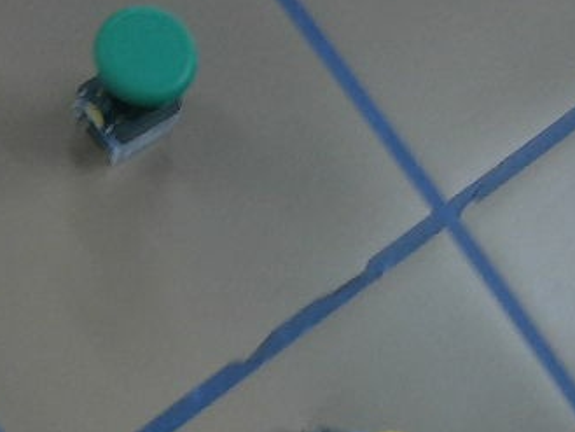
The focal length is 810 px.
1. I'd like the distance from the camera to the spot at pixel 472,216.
Somewhere near 414 mm.
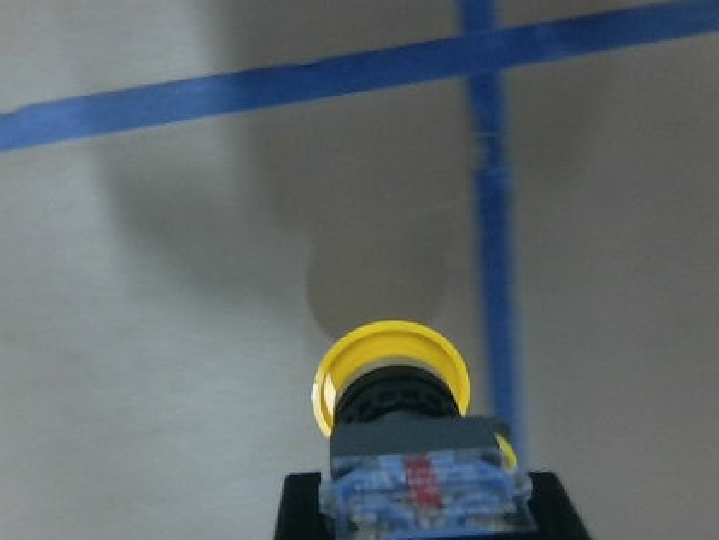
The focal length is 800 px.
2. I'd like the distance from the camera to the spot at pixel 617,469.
Somewhere near 247 mm.
